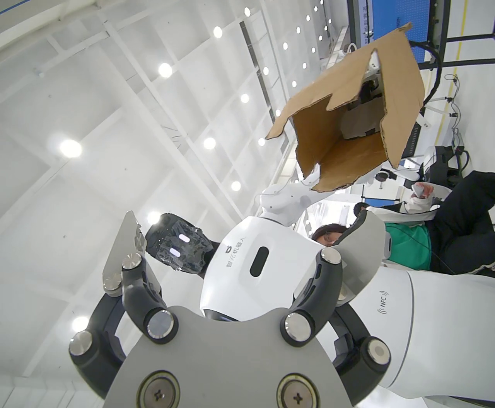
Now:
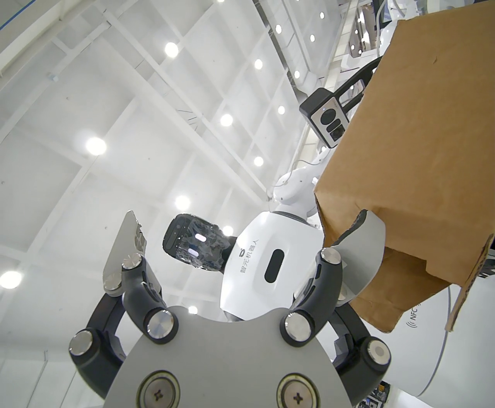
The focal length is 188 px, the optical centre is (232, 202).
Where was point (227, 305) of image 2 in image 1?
[212, 301]
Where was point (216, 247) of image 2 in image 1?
[199, 249]
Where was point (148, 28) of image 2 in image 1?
[146, 47]
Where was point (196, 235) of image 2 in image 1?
[180, 236]
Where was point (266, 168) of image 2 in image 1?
[243, 193]
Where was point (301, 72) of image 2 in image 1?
[281, 112]
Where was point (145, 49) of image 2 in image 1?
[140, 65]
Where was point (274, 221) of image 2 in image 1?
[260, 223]
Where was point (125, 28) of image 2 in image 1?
[123, 43]
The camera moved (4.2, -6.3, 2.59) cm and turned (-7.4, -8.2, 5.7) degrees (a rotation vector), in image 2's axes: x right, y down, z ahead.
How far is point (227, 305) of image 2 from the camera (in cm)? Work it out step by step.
Same point in image 1: (212, 301)
Lens distortion: small
With the camera's turn undone = (212, 301) rotated by (7.4, 8.2, -5.7) degrees = (248, 272)
Shift in y = 272 - 305 = -33 px
Pixels from centre = 272 - 202 = 70 px
Depth = (focal length * move down - pixels from centre * move ahead) / shift = (188 * (-6.3) - 70 * 2.59) / (-33) = (-1184.4 - 181.3) / (-33) = -1365.7 / (-33) = 41.4 cm
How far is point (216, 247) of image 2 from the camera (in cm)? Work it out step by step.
Same point in image 1: (199, 249)
Lens distortion: small
With the camera's turn undone = (199, 249) rotated by (7.4, 8.2, -5.7) degrees = (230, 225)
Shift in y = 225 - 247 = -22 px
Pixels from centre = 225 - 202 = 23 px
Depth = (focal length * move down - pixels from centre * move ahead) / shift = (188 * (-6.3) - 23 * 2.59) / (-22) = (-1184.4 - 59.57) / (-22) = -1243.97 / (-22) = 56.5 cm
